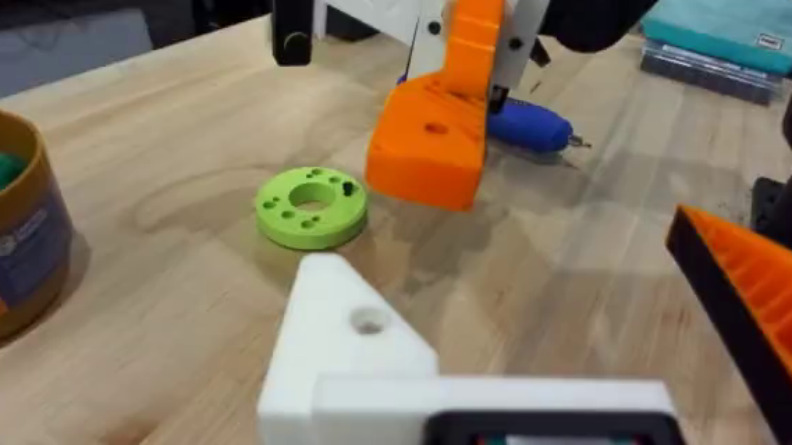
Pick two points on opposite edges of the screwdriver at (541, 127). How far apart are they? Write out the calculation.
Real size ≈ 4.7 cm
Edge pixels: (533, 152), (547, 109)
Size in the image = √((547 − 533)² + (152 − 109)²) = 45 px
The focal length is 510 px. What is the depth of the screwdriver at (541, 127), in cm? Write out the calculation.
Distance from the camera = focal length × real size / size in the image = 510 × 4.7 / 45 = 53.3 cm
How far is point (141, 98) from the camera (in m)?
0.538
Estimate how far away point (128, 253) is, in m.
0.367
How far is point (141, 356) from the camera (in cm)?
30.4
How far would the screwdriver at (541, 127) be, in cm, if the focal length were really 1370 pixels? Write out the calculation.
Distance from the camera = focal length × real size / size in the image = 1370 × 4.7 / 45 = 143.1 cm
